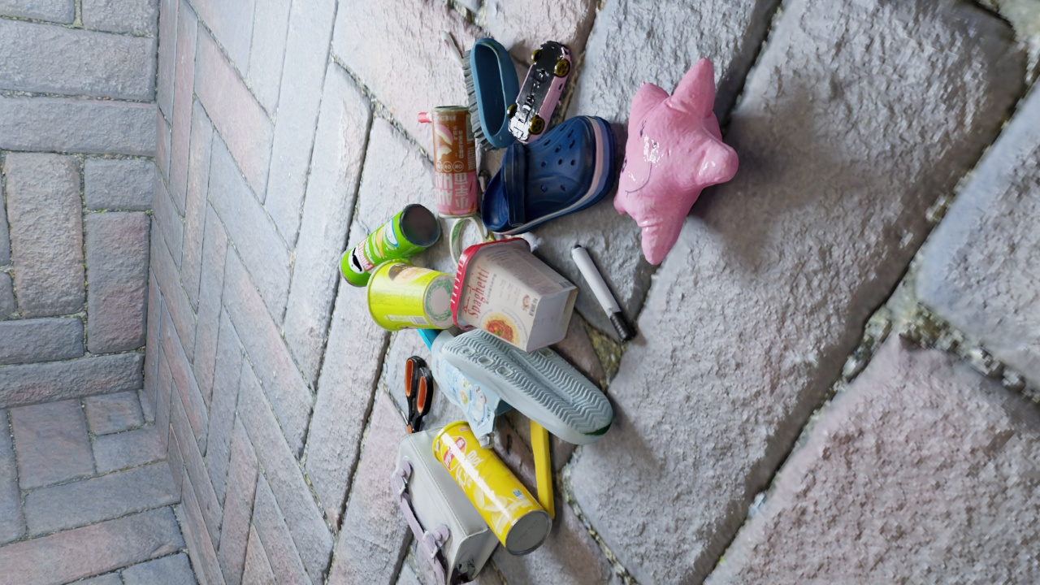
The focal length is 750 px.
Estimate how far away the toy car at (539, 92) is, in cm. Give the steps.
Edges: (560, 42), (518, 141)
Actual span parallel to the image plane ≈ 12.8 cm
Span in pixels = sqrt((560 - 518)^2 + (141 - 42)^2) = 108 px
Depth = focal length * actual span / span in pixels = 750 * 12.8 / 108 = 88.9 cm
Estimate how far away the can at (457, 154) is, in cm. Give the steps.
Edges: (450, 106), (458, 217)
Actual span parallel to the image plane ≈ 15.0 cm
Span in pixels = sqrt((458 - 450)^2 + (217 - 106)^2) = 111 px
Depth = focal length * actual span / span in pixels = 750 * 15.0 / 111 = 101.4 cm
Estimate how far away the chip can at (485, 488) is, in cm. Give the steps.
Edges: (532, 423), (531, 551)
Actual span parallel to the image plane ≈ 17.3 cm
Span in pixels = sqrt((532 - 531)^2 + (551 - 423)^2) = 128 px
Depth = focal length * actual span / span in pixels = 750 * 17.3 / 128 = 101.4 cm
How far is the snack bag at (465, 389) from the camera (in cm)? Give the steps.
Edges: (444, 330), (490, 447)
Actual span parallel to the image plane ≈ 17.7 cm
Span in pixels = sqrt((490 - 444)^2 + (447 - 330)^2) = 126 px
Depth = focal length * actual span / span in pixels = 750 * 17.7 / 126 = 105.4 cm
